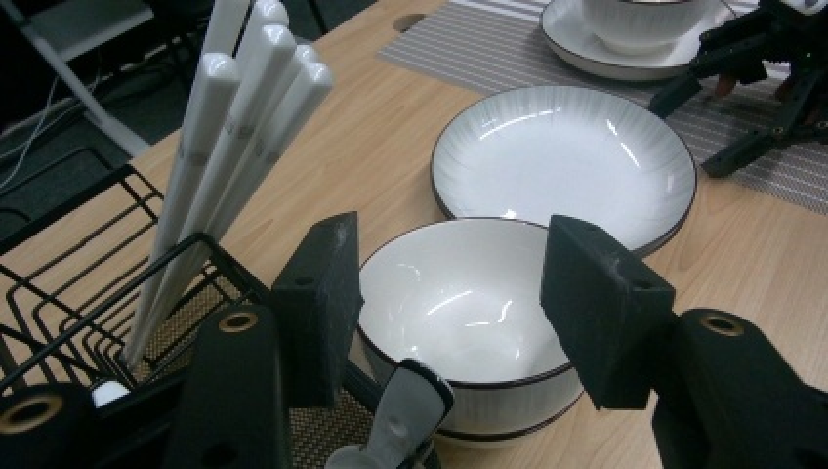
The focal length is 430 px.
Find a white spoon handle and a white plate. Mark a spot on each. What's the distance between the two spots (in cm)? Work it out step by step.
White spoon handle: at (407, 411), depth: about 11.0 cm
White plate: at (565, 155), depth: about 34.2 cm
Difference across the image: about 16.6 cm
Depth difference = 34.2 - 11.0 = 23.2 cm
Straight-line distance = sqrt(difference across the image^2 + depth difference^2) = sqrt(16.6^2 + 23.2^2) = 28.5 cm
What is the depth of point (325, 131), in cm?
42.1
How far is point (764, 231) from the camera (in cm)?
29.1
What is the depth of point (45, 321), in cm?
32.1
